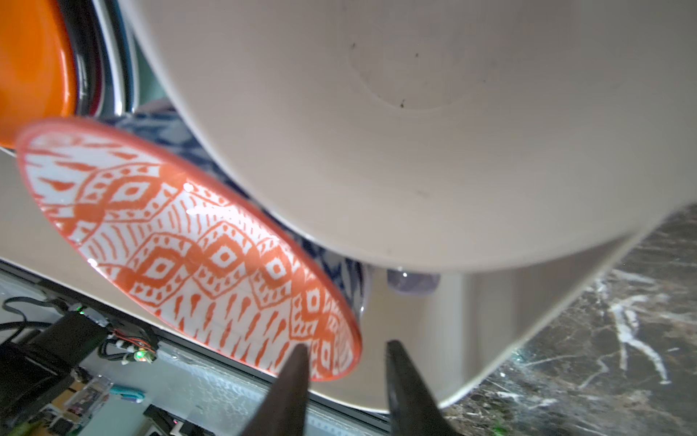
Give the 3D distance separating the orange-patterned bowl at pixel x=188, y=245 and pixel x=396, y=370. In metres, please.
0.102 meters
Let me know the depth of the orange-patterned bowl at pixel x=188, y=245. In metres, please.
0.113 meters
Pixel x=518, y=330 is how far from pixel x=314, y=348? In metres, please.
0.079 meters
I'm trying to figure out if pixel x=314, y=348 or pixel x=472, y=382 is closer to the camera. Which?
pixel x=472, y=382
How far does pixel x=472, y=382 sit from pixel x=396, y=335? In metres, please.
0.056 meters
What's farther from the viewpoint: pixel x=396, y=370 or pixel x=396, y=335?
pixel x=396, y=335
